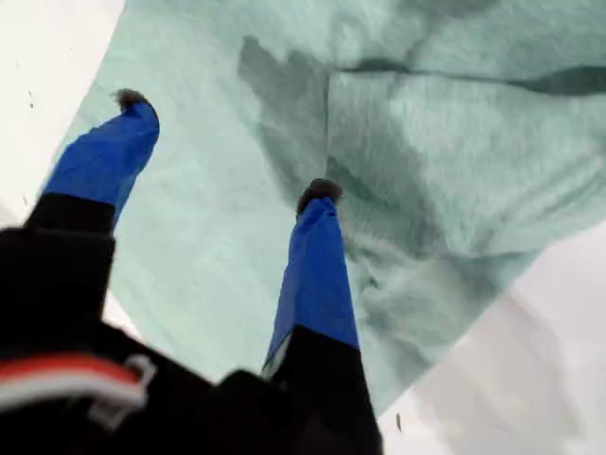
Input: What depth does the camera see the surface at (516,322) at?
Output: about 22.9 centimeters
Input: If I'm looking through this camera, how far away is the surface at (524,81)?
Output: about 18.7 centimeters
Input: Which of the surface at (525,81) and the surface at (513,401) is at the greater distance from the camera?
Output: the surface at (513,401)
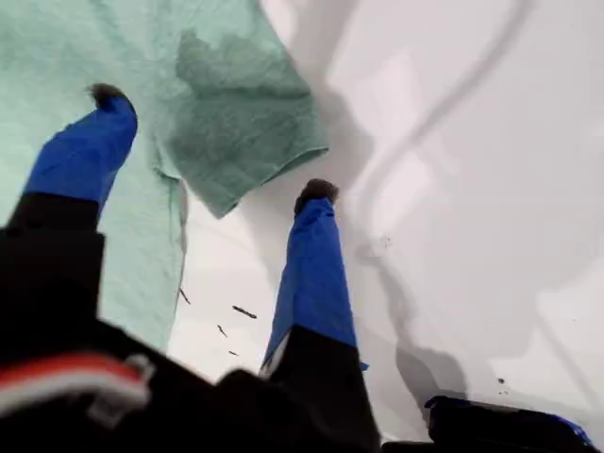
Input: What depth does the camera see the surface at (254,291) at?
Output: about 28.7 centimeters
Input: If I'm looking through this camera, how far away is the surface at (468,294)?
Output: about 23.5 centimeters
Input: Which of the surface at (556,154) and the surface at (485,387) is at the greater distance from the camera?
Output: the surface at (485,387)
